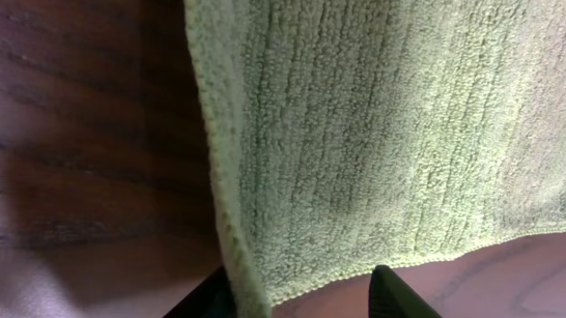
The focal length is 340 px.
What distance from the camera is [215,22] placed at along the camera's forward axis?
3.03 inches

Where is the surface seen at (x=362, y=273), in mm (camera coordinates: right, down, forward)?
(31, 45, 129)

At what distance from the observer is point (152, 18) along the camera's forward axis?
0.239 ft

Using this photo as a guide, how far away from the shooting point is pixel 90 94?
0.072 meters

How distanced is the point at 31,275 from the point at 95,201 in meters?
0.021

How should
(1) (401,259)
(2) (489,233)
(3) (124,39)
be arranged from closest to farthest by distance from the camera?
(3) (124,39) → (1) (401,259) → (2) (489,233)

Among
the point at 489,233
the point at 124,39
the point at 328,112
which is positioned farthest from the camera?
the point at 489,233

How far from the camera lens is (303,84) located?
92mm

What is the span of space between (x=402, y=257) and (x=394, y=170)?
4.2 centimetres

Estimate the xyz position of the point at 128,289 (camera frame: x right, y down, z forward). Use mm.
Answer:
(-40, 34, 90)

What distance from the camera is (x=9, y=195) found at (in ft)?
0.235

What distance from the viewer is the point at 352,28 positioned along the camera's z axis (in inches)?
3.71

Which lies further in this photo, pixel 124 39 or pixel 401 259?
pixel 401 259

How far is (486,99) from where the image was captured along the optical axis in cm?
12.9

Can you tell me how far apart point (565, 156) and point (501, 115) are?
0.257 ft

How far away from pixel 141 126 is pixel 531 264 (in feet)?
0.824

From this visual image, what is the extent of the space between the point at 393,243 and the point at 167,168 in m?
0.090

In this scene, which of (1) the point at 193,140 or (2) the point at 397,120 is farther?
(2) the point at 397,120

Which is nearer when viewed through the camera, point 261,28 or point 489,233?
point 261,28

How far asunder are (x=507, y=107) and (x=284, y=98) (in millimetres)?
105

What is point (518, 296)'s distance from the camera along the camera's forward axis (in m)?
0.220

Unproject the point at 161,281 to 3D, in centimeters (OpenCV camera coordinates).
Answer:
(-3.3, 3.3, 9.3)

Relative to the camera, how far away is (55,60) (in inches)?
2.68
